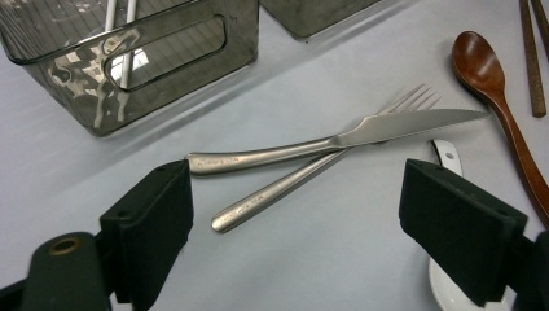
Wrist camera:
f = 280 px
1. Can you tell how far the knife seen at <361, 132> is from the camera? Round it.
21 cm
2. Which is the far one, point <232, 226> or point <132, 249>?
point <232, 226>
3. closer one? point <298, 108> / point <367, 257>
point <367, 257>
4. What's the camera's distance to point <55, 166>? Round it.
20 cm
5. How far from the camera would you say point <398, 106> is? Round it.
24 cm
